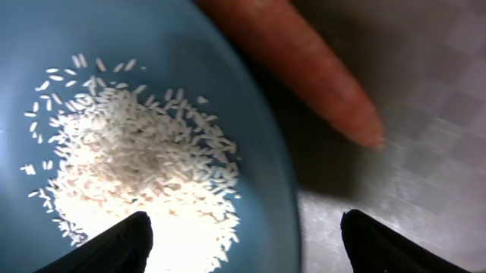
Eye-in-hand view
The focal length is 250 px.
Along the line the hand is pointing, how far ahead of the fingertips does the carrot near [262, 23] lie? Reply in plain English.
The forward distance from the fingertips along the gripper's pointing direction to the carrot is 21 mm.
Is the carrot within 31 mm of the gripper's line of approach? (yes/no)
no
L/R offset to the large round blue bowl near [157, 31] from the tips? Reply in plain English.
The side offset from the fingertips to the large round blue bowl works out to 38 mm to the left.
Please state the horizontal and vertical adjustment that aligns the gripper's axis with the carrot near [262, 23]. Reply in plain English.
Aligning the claw with the carrot near [262, 23] in the gripper's frame takes 7 mm to the right and 70 mm up.
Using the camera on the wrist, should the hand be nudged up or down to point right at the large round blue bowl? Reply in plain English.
Per the wrist feed, pointing the jaws at the large round blue bowl needs a move up.
